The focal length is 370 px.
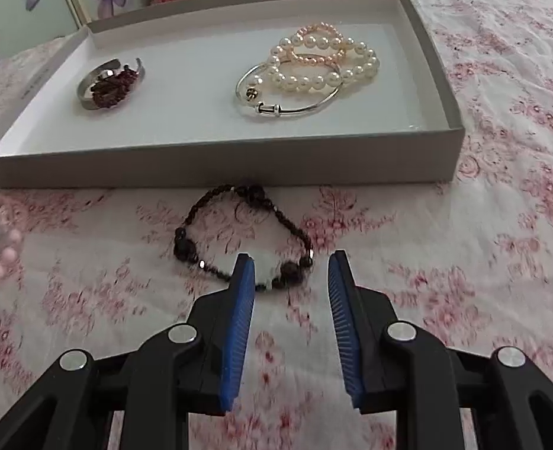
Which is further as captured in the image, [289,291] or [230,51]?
[230,51]

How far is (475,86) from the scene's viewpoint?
0.20 m

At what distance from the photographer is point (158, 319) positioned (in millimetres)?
153

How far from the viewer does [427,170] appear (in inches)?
6.38

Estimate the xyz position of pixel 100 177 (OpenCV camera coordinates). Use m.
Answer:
(-0.101, -0.024, 0.193)

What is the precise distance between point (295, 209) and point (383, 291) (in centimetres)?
5.8

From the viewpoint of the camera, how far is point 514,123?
0.592ft

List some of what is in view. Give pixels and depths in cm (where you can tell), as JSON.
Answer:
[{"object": "black bead bracelet", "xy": [234, 243]}, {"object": "tray", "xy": [222, 166], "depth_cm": 17.2}, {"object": "silver bangle", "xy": [287, 104]}, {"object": "silver cuff", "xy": [97, 86], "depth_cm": 25.2}]

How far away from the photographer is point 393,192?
171mm

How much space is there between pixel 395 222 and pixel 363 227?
1.5 cm

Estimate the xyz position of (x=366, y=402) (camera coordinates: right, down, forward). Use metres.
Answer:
(0.018, 0.038, 0.069)

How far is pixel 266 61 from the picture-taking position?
241 millimetres

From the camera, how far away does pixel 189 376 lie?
74 millimetres

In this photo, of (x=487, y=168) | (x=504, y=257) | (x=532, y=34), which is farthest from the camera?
(x=532, y=34)

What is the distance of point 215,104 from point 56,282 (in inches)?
5.96

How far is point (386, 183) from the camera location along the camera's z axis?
0.17 metres

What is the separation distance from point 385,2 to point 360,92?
0.416ft

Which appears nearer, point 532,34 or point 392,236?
point 392,236
